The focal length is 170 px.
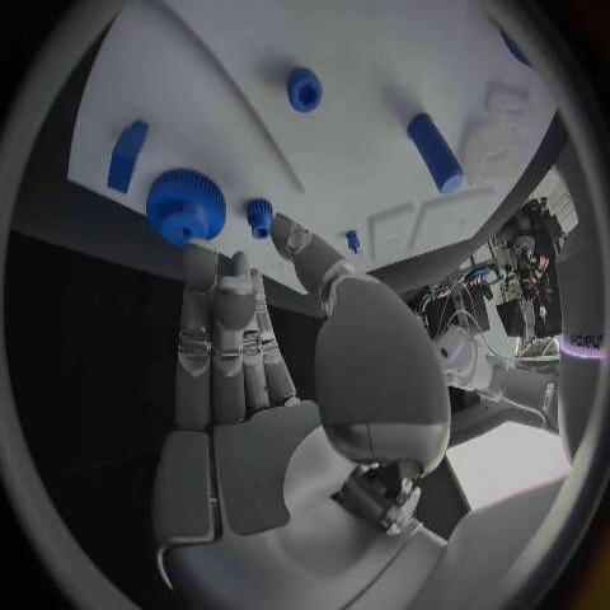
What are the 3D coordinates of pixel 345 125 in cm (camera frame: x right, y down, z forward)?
(2.5, -7.9, 7.3)

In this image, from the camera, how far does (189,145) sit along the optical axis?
0.236ft

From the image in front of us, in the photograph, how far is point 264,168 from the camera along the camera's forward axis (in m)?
0.103

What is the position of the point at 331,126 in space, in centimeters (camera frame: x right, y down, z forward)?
(1.7, -7.8, 7.3)

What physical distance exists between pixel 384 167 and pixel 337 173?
3.7 centimetres

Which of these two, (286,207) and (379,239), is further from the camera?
(379,239)

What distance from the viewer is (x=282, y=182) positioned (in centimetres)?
11.7

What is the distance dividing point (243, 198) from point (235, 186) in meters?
0.013

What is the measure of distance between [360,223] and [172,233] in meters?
0.182

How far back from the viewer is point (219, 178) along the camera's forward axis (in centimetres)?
10.0

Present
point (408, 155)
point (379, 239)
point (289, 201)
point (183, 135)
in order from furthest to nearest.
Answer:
point (379, 239) > point (289, 201) > point (408, 155) > point (183, 135)

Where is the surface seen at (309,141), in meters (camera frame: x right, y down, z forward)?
(0.005, -0.074, 0.081)

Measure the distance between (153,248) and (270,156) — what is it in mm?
157

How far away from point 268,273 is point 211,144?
0.182m

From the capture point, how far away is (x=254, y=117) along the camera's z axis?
0.071 metres

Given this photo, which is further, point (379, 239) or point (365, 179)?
point (379, 239)

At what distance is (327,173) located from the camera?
10.5 centimetres

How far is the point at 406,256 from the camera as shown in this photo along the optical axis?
0.907ft

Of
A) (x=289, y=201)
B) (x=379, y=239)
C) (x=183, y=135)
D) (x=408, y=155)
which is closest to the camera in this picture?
(x=183, y=135)

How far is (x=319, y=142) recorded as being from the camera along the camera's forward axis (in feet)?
0.269

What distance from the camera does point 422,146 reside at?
67 millimetres

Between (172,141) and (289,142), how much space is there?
69mm
